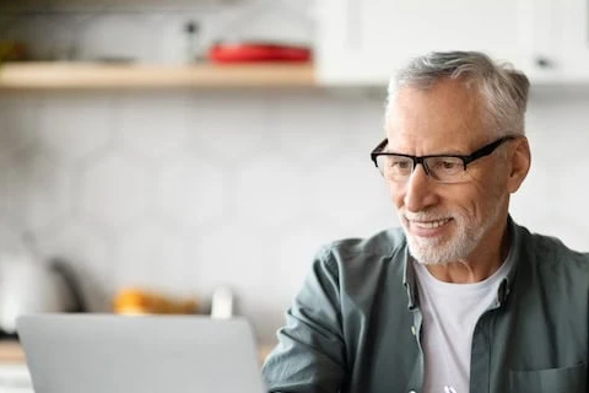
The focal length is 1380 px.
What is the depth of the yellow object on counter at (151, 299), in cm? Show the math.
Edge pixels: (113, 300), (199, 302)
True size: about 24.1 cm
Size in pixels = sqrt((199 - 113)^2 + (302 - 300)^2) = 86 px
Distance = focal length * true size / size in pixels = 1380 * 24.1 / 86 = 386.7 cm
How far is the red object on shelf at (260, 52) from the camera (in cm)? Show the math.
Edge pixels: (207, 53), (312, 52)
True size: about 28.1 cm
Size in pixels = sqrt((312 - 207)^2 + (53 - 52)^2) = 105 px
Distance = focal length * true size / size in pixels = 1380 * 28.1 / 105 = 369.3 cm
